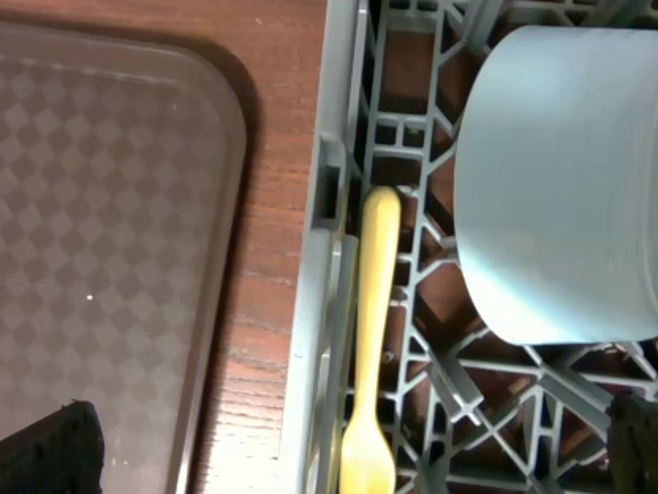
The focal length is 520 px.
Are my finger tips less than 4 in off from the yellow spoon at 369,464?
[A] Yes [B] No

B

